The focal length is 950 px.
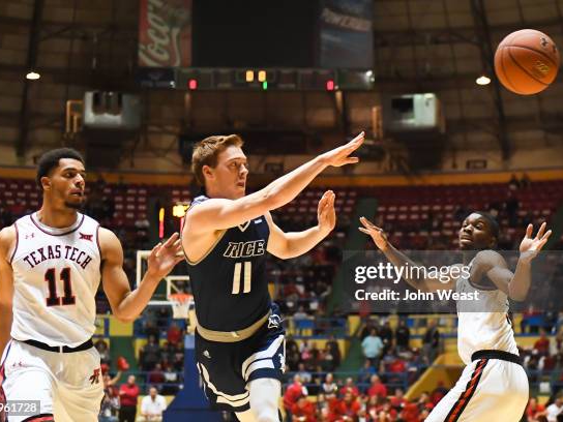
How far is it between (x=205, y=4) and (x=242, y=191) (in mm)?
17413

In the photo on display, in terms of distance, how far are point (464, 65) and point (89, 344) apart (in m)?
25.9

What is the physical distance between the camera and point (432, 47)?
29.9 meters

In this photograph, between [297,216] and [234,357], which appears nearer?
[234,357]

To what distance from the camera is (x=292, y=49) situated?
22233 mm

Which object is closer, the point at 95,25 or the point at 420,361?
the point at 420,361

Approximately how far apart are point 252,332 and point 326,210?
0.98 metres

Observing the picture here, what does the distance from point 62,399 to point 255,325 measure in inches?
47.7

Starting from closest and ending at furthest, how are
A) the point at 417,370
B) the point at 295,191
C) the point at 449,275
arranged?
the point at 295,191 → the point at 449,275 → the point at 417,370

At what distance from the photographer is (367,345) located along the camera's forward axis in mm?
20961

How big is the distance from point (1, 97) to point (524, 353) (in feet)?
59.1

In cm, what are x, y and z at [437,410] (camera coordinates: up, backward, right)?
(-128, -614, 100)

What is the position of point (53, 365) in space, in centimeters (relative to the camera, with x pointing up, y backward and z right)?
(-90, -556, -133)

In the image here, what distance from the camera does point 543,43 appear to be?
10441 millimetres

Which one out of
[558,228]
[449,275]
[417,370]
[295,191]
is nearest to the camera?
[295,191]

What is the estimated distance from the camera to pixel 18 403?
5.25m

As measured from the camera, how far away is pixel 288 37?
875 inches

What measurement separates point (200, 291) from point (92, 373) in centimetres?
81

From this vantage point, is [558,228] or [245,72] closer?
[245,72]

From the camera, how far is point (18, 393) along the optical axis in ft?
17.3

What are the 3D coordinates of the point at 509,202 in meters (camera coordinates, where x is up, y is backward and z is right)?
(0.26, -28.67, 6.86)

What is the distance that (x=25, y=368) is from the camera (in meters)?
5.44

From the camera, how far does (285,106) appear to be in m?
30.3
